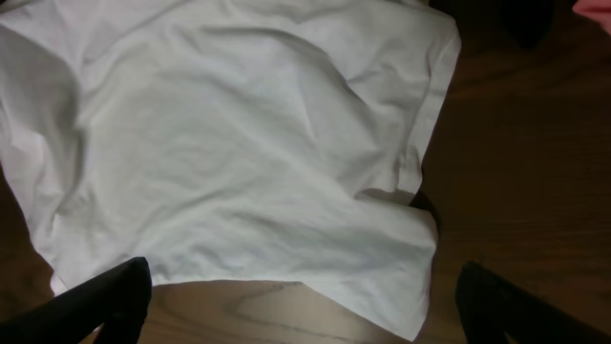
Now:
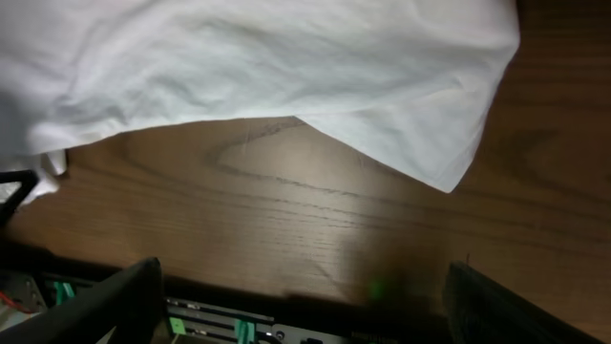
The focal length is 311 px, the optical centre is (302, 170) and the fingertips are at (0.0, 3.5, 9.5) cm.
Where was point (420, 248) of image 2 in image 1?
out of view
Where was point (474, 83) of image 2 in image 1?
[412, 269]
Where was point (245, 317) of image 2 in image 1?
out of view
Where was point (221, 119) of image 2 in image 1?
[242, 280]
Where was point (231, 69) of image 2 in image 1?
[251, 246]
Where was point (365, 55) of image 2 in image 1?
[342, 244]
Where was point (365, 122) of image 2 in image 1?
[345, 287]
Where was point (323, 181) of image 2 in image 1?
[317, 328]
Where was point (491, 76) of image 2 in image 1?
[422, 266]
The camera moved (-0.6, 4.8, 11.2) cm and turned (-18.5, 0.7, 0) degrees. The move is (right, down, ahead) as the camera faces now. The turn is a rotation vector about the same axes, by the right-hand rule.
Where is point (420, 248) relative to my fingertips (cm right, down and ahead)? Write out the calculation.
Match in image 1: out of view, so can't triangulate
Depth by eye ≈ 26.7 cm
Right of the camera = (x − centre x) × depth ÷ focal length = (420 − 302) × 26.7 ÷ 311 = 10.1 cm
Down from the camera = (y − centre y) × depth ÷ focal length = (248 − 170) × 26.7 ÷ 311 = 6.7 cm
From the fingertips = (right, down, depth) − fingertips = (10.1, 6.7, 26.7) − (0.0, 3.5, 9.5) = (10.1, 3.2, 17.2) cm
If I closed now, would that point be between the fingertips? no
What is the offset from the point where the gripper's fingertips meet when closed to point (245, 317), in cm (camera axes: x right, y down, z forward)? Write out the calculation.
Match in image 1: out of view, so can't triangulate
Depth by eye ≈ 32.3 cm
Right of the camera = (x − centre x) × depth ÷ focal length = (245 − 302) × 32.3 ÷ 311 = -5.9 cm
Down from the camera = (y − centre y) × depth ÷ focal length = (317 − 170) × 32.3 ÷ 311 = 15.3 cm
From the fingertips = (right, down, depth) − fingertips = (-5.9, 15.3, 32.3) − (0.0, 3.5, 9.5) = (-5.9, 11.8, 22.8) cm
If I closed now, would that point be between the fingertips? no
